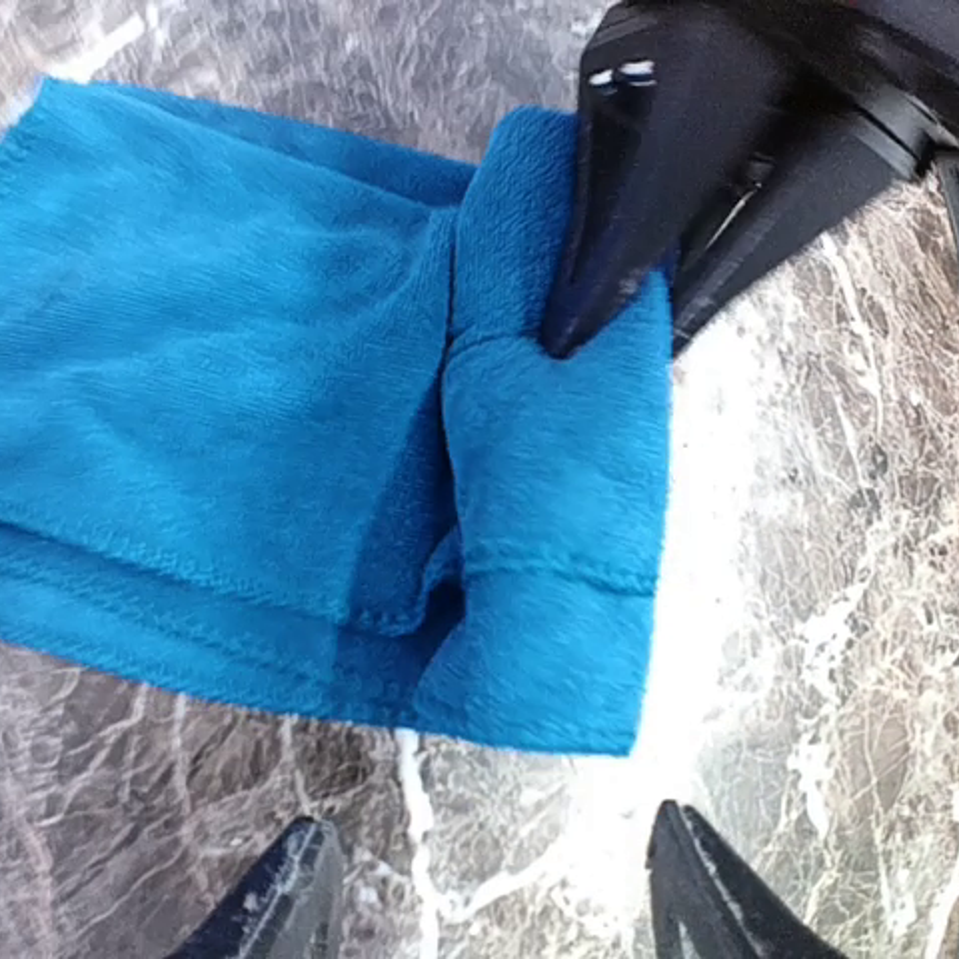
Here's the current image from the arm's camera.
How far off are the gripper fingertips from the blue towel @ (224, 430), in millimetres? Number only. 111
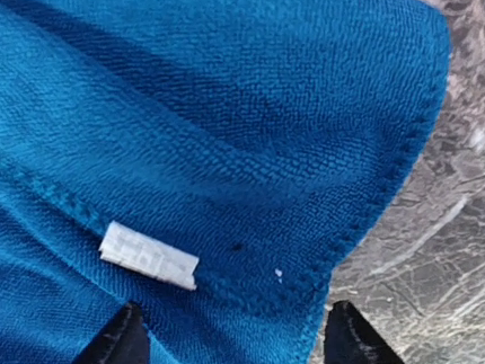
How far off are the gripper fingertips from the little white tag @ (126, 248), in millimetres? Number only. 35
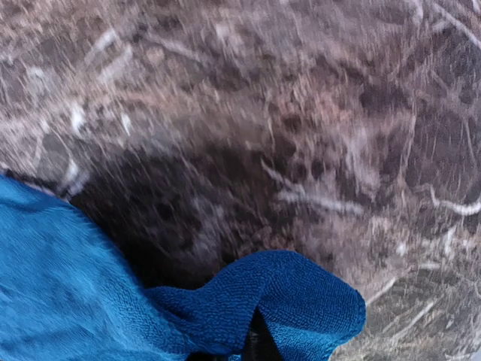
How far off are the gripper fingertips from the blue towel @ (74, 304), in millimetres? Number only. 103
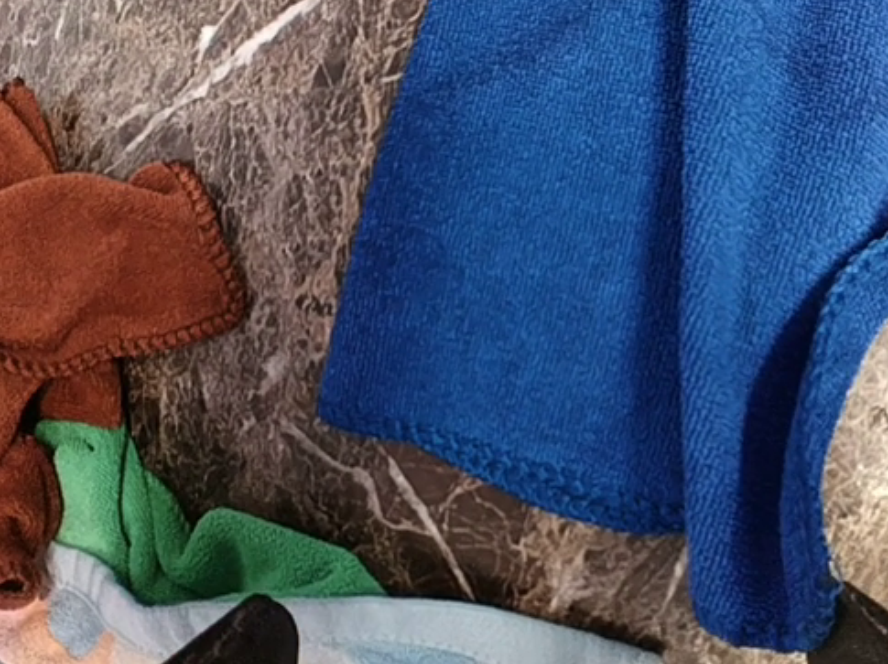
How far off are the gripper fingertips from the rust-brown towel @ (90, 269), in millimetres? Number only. 160
